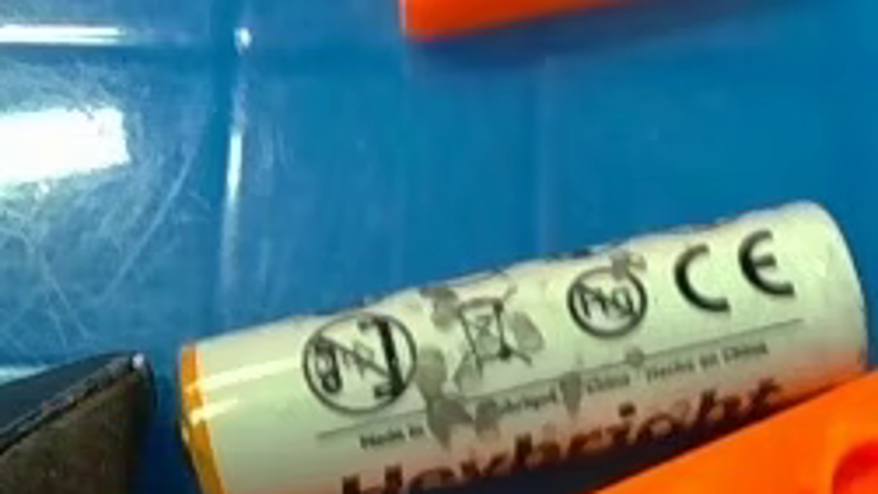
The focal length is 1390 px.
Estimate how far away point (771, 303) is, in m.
0.097
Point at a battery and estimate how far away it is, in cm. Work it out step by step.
Position in the image: (669, 334)
Edges: (186, 444), (862, 292)
Apparent span = √((862 − 186)² + (444 − 292)²) = 693 px
True span ≈ 4.8 cm
Distance from the camera = focal length × true span / apparent span = 1390 × 4.8 / 693 = 9.6 cm
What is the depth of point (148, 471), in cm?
10.4
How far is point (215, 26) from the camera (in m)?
0.112
